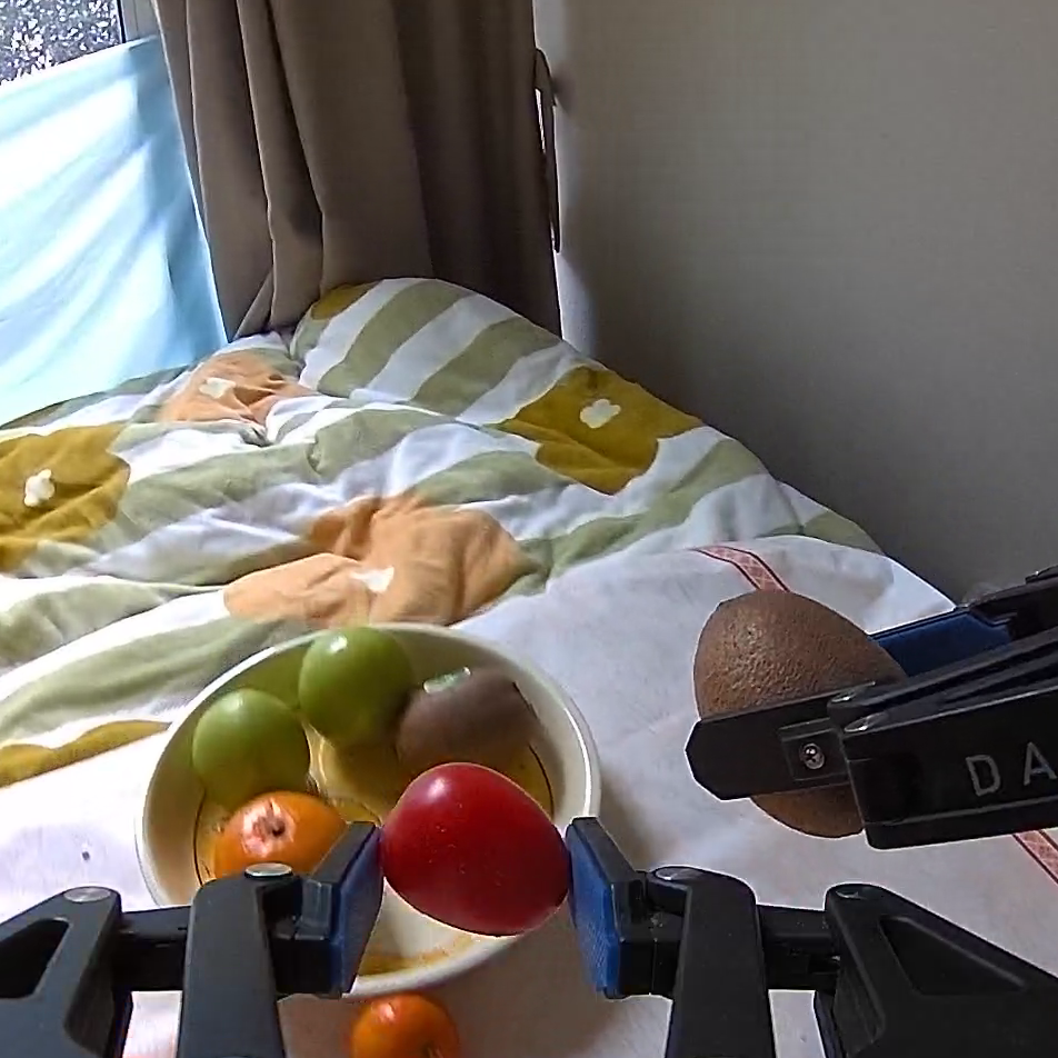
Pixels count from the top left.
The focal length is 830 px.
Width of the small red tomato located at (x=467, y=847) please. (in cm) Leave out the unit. 3.3
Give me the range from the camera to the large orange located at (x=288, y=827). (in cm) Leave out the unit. 30.7
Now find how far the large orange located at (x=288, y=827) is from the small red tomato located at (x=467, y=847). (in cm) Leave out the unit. 18.8
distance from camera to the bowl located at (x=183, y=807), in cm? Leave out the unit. 35.9
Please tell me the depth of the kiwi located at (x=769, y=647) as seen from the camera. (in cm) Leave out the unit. 17.8
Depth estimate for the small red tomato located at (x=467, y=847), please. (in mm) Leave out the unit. 136
